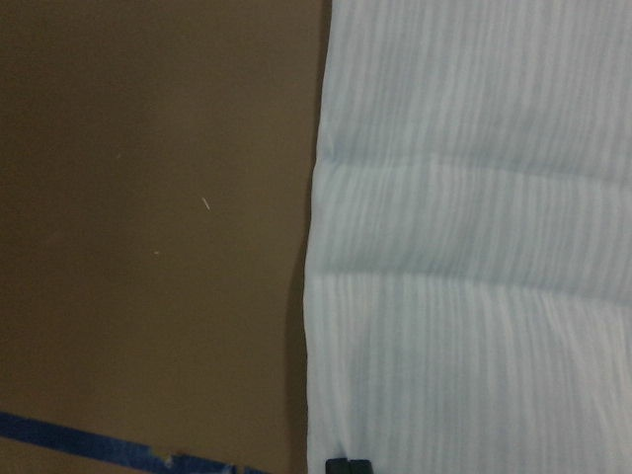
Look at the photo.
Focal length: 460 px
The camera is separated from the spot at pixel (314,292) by 17 centimeters.
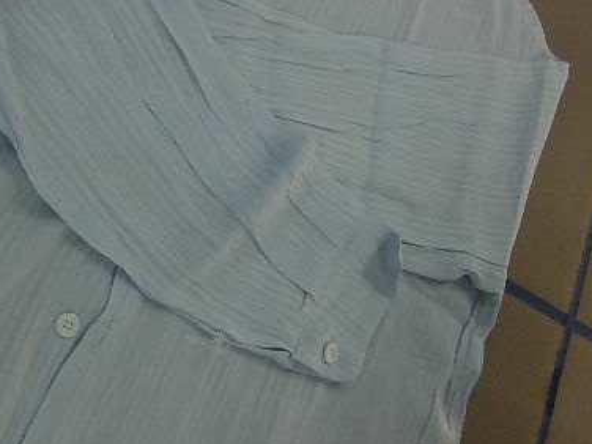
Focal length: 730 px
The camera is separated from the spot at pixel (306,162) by 45 centimeters.
